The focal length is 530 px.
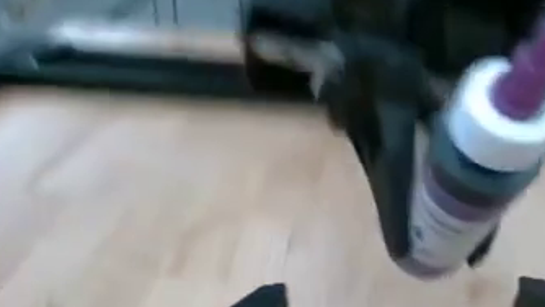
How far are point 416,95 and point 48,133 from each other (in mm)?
403

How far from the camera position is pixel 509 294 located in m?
0.32

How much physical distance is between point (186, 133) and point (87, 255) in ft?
0.54

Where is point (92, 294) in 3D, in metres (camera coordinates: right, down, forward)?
(-0.113, 0.090, 0.347)

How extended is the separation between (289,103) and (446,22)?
33.7cm

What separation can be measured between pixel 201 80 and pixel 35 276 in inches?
10.36

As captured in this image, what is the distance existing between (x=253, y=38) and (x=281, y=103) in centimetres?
32.3

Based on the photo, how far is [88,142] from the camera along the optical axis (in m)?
0.50

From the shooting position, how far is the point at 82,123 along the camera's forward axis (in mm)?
529

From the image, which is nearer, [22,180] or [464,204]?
[464,204]

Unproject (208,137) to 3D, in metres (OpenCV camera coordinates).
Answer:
(-0.057, -0.013, 0.499)

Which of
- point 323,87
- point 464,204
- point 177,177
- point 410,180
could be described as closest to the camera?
point 464,204

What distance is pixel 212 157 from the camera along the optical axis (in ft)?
1.55

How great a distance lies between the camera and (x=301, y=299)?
333 millimetres

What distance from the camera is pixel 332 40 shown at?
215 mm

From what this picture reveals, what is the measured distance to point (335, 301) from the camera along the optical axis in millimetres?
330

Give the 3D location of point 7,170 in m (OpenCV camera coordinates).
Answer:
(-0.216, 0.015, 0.468)

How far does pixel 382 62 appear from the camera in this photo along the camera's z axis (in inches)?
7.95

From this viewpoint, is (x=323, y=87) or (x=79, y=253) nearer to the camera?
(x=323, y=87)

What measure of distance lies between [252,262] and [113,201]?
0.424 ft

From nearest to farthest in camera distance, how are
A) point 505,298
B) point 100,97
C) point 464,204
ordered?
point 464,204
point 505,298
point 100,97

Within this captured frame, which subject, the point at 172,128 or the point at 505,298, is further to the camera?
the point at 172,128

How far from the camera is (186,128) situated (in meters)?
0.51
